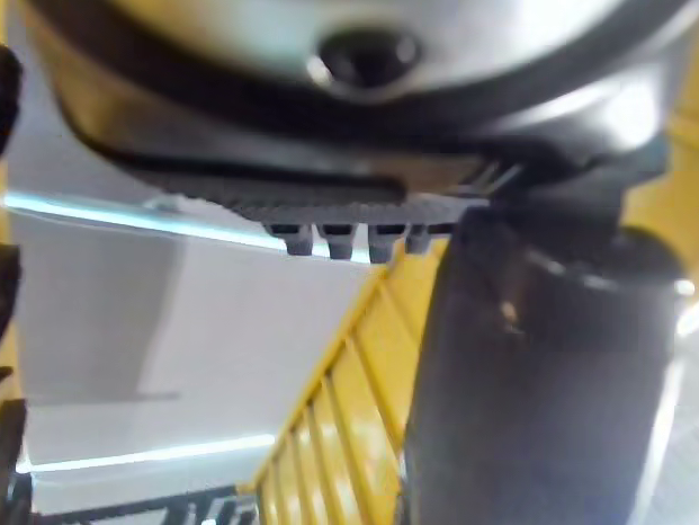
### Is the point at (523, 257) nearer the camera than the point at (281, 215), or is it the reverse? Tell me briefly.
The point at (523, 257) is in front.

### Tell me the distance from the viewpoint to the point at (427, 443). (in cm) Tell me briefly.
6.3 cm or so.

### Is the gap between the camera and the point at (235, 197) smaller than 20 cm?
yes

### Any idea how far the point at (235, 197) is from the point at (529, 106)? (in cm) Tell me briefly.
Close to 4.8 cm.

